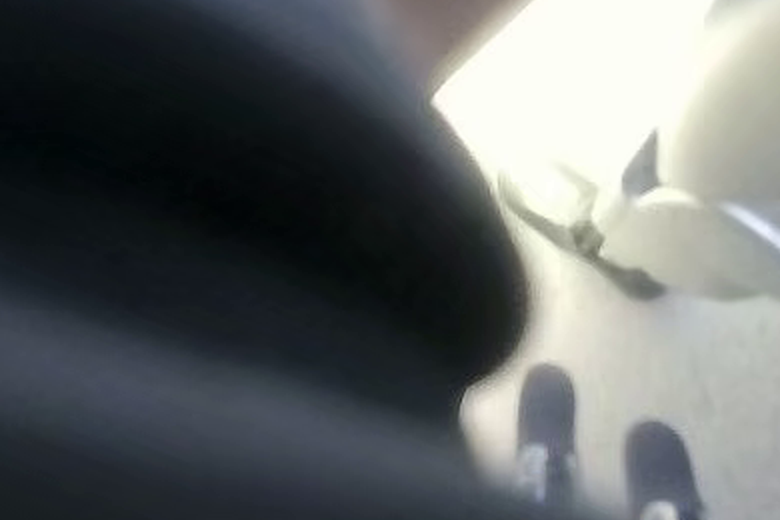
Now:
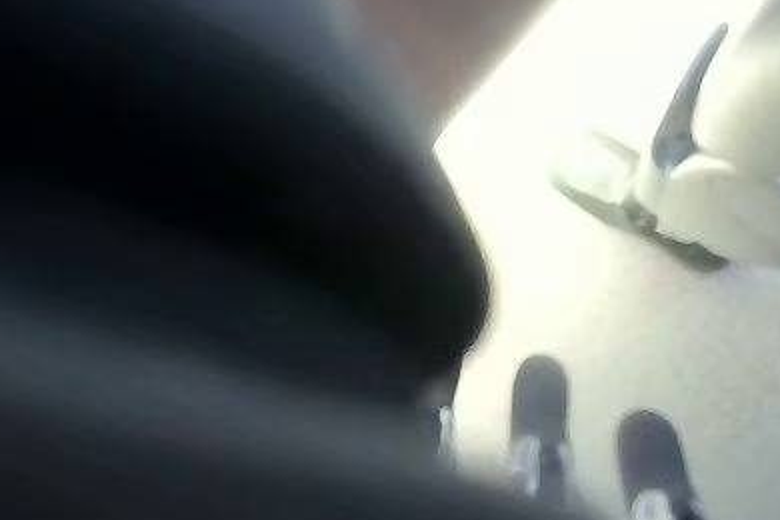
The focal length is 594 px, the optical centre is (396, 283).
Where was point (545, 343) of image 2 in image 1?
hidden
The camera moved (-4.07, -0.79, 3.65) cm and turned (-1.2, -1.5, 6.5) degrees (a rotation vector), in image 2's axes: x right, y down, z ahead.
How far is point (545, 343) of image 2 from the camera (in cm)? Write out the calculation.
Same point in image 1: hidden, so can't triangulate
Depth by eye: about 61.5 cm
